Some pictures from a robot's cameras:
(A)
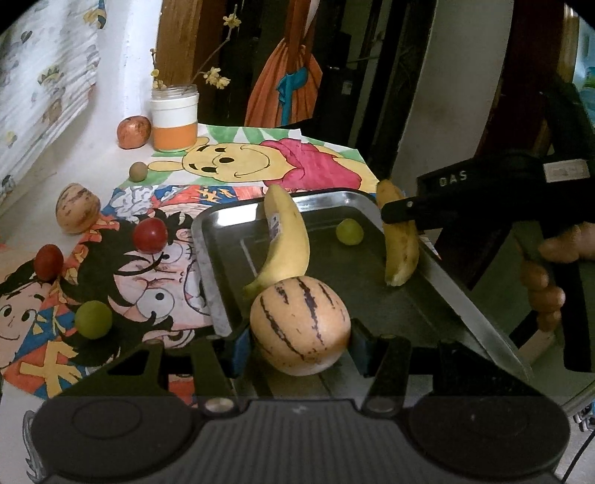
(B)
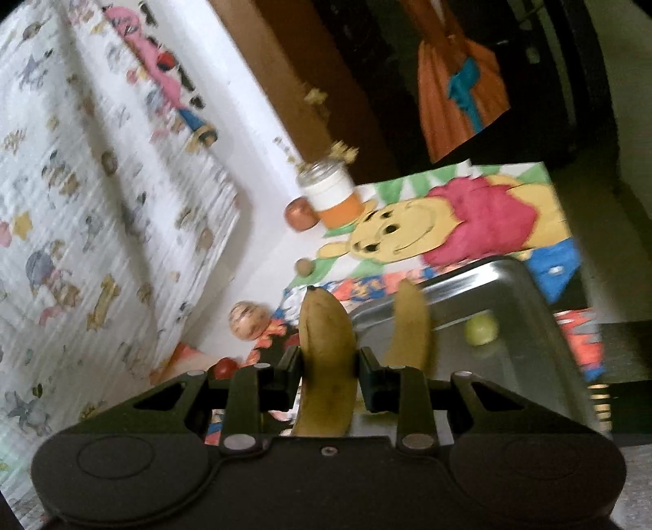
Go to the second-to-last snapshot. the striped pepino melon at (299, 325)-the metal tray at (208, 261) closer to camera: striped pepino melon
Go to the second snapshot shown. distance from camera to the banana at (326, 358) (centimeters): 12.6
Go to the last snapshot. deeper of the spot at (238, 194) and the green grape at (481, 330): spot at (238, 194)
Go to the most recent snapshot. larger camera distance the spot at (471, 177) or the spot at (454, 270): spot at (471, 177)
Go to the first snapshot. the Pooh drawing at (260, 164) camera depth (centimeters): 40.6
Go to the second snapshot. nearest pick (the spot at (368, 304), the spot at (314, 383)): spot at (314, 383)
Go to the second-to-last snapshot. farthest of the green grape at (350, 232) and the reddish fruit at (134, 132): reddish fruit
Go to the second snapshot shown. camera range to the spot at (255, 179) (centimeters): 55.9
